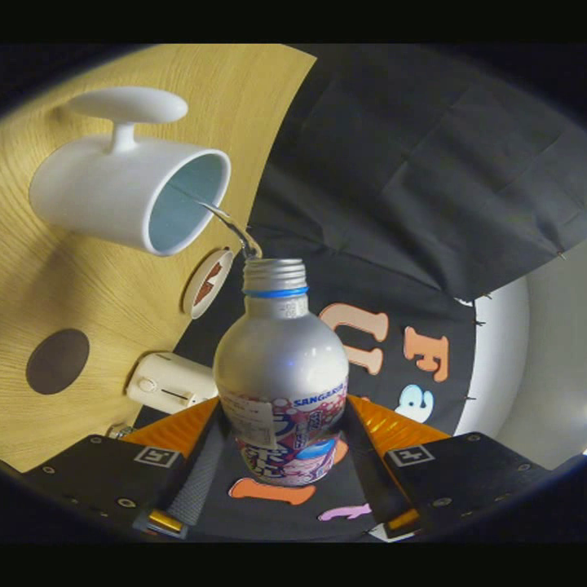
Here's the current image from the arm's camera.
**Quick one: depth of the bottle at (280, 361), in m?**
0.103 metres

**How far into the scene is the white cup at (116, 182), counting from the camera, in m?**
0.090 metres

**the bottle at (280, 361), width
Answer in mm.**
60 millimetres

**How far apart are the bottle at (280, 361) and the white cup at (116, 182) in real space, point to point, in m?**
0.114 metres

